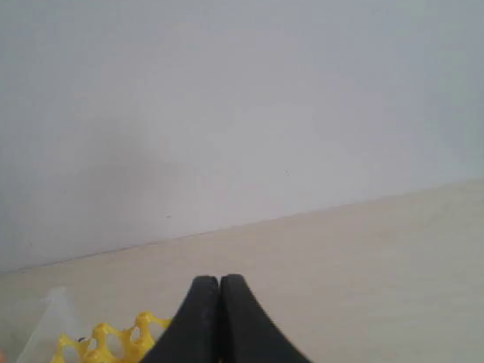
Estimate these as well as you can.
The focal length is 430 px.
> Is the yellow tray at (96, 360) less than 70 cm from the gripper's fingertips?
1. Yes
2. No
1. Yes
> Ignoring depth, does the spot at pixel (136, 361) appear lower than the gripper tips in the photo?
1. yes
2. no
1. yes
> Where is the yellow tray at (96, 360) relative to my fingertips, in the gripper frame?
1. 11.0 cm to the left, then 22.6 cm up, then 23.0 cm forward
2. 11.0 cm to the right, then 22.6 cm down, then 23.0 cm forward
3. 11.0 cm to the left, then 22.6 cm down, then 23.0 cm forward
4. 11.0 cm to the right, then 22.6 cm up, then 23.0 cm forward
3. 11.0 cm to the left, then 22.6 cm down, then 23.0 cm forward
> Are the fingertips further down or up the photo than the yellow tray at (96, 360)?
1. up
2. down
1. up
